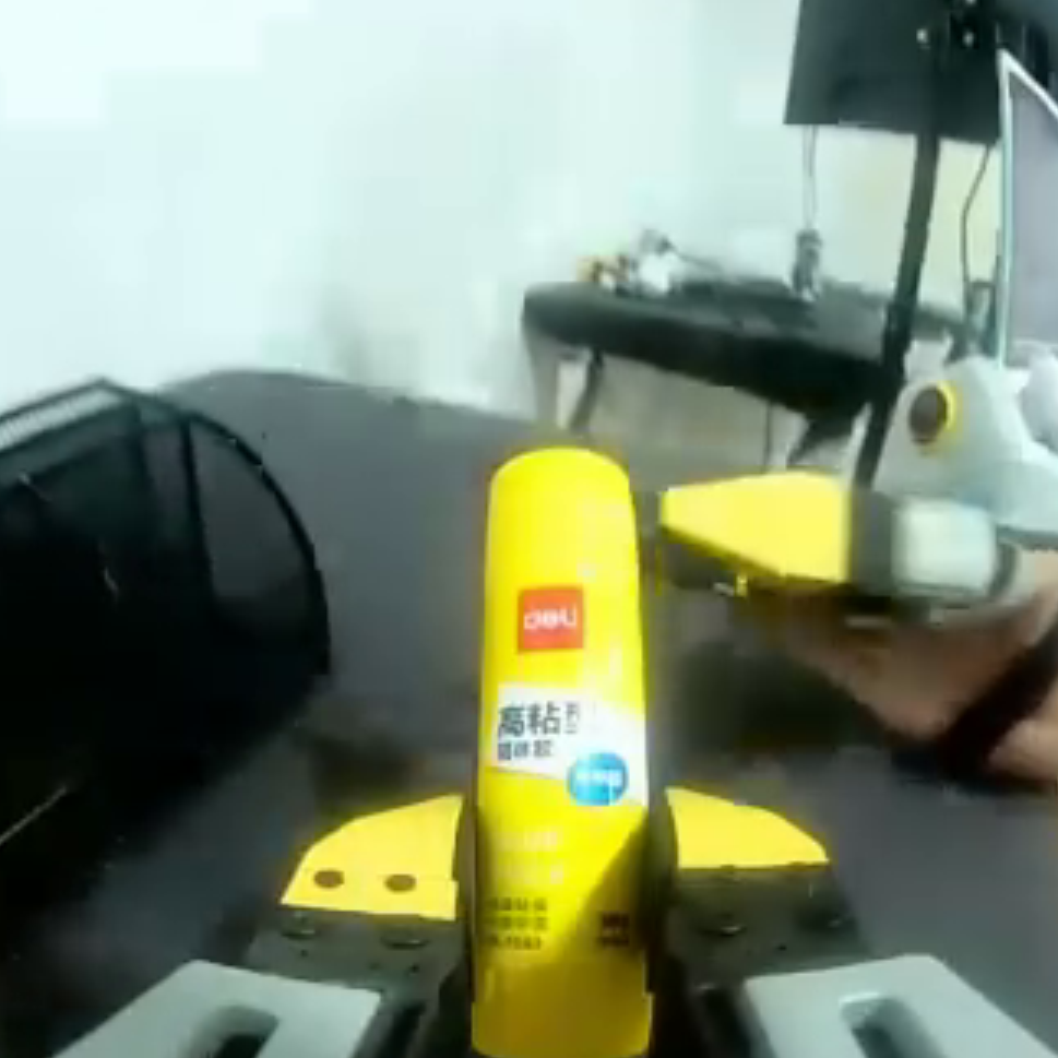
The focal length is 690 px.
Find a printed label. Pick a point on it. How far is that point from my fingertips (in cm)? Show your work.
Where the fingertips would meet: at (523, 756), depth ≈ 12.4 cm
Printed label: at (561, 755), depth ≈ 10.8 cm
Ahead = object depth − fingertip depth = 10.8 − 12.4 = -1.6 cm
Right of the fingertips ≈ 0.7 cm
Down from the fingertips ≈ -0.7 cm
Total distance = √(ahead² + right² + down²) = √((-1.6)² + 0.7² + (-0.7)²) = 1.9 cm
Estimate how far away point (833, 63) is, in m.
0.904
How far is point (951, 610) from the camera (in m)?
0.200
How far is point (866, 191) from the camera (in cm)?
199.8
